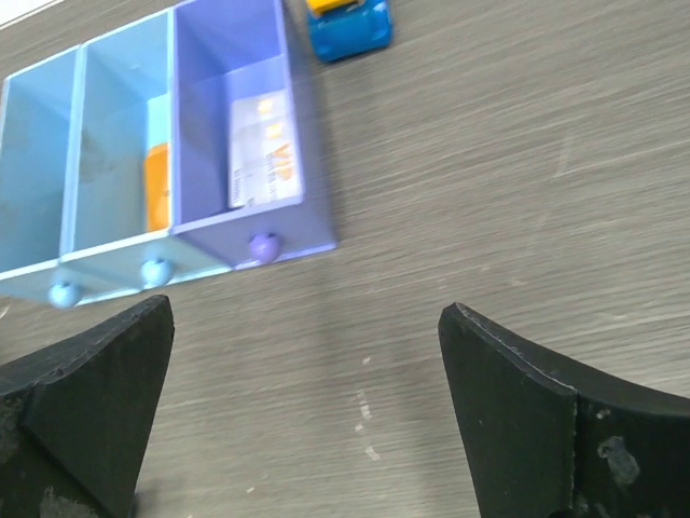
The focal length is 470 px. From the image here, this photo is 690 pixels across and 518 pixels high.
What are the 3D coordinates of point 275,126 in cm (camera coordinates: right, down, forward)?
(-4.9, -9.2, 32.1)

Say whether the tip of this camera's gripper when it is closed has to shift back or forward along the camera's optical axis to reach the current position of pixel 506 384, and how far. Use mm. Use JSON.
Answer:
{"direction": "back", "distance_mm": 47}

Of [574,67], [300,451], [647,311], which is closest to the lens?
[647,311]

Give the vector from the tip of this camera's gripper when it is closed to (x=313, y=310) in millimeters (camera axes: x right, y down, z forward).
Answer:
(-7, 15, 145)

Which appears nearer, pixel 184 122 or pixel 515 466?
pixel 515 466

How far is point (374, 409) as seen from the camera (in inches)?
10.53

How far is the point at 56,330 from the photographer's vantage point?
344 mm

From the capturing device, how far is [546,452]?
86 mm

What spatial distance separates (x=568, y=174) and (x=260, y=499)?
261 mm

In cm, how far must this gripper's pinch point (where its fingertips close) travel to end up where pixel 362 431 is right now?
14.4

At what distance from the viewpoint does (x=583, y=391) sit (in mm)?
80

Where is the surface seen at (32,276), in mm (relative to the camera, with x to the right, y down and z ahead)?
(-194, 11, 275)

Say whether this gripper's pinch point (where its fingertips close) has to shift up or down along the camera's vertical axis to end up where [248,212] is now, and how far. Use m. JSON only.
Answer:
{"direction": "up", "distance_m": 0.041}

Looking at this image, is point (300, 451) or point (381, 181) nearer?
point (300, 451)

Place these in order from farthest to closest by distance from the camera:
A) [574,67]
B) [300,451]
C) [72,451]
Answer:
[574,67] → [300,451] → [72,451]

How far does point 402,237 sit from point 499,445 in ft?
0.64

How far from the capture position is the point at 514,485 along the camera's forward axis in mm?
98

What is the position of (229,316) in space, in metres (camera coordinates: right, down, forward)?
(-0.078, 0.039, 0.308)

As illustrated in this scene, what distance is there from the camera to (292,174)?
0.31 m

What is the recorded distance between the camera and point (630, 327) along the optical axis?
0.25 metres

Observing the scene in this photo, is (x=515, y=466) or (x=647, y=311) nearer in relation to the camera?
(x=515, y=466)

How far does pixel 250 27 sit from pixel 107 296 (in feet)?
0.72

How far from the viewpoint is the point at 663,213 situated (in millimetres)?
259

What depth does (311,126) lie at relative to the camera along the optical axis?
0.978 feet

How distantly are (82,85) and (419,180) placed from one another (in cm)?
23.8

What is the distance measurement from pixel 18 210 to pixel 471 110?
1.055 feet

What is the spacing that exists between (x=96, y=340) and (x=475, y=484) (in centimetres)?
10.0
